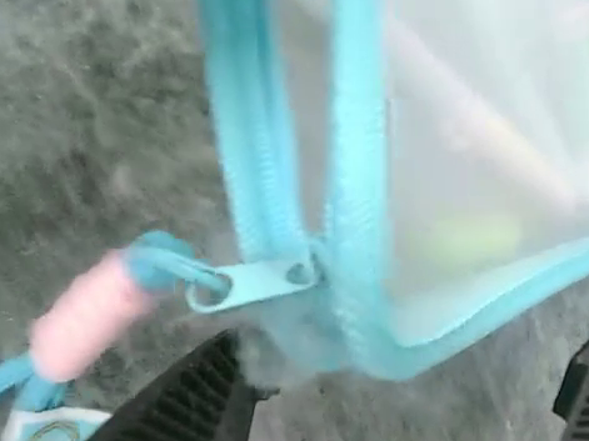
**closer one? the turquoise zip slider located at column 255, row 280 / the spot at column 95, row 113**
turquoise zip slider located at column 255, row 280

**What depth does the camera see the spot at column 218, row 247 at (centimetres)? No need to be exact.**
19

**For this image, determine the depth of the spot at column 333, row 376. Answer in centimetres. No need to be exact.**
20

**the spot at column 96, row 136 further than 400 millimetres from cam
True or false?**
False

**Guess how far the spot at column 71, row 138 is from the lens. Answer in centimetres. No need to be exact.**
19

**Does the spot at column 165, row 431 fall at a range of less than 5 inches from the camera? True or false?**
True

